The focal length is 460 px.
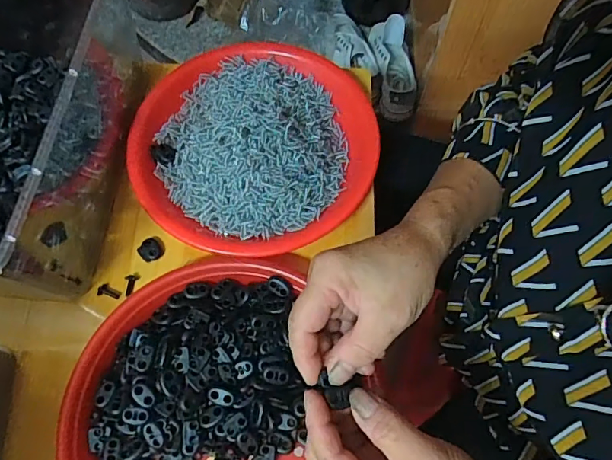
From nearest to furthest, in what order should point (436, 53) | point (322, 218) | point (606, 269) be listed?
point (606, 269), point (322, 218), point (436, 53)

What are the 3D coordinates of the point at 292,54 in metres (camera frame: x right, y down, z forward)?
(-0.014, -0.183, 0.483)

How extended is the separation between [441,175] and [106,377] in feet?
0.994

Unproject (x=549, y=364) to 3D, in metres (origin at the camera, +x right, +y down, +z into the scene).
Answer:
(0.140, 0.077, 0.267)

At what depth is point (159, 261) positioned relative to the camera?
409 mm

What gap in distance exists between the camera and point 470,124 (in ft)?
1.254

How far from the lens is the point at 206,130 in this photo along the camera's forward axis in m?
0.430

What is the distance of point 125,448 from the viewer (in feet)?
1.132

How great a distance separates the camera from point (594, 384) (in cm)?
24.4

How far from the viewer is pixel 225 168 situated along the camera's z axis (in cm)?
39.6

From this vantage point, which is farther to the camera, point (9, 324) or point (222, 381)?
point (9, 324)

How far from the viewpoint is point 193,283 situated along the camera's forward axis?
38.5 cm

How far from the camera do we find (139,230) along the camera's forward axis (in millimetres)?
423

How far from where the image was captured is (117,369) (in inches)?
14.52

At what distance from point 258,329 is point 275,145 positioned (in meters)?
0.157

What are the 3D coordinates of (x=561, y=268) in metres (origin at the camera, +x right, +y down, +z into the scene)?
(0.145, 0.022, 0.263)

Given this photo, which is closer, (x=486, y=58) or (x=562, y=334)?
(x=562, y=334)

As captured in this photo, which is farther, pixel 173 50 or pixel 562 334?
pixel 173 50

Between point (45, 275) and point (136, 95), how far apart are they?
7.59 inches

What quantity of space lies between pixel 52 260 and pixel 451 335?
0.347 m

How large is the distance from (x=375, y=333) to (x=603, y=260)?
12.8 cm

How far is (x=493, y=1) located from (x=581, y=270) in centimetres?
64.7

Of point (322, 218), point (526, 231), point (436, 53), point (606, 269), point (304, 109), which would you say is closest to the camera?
point (606, 269)
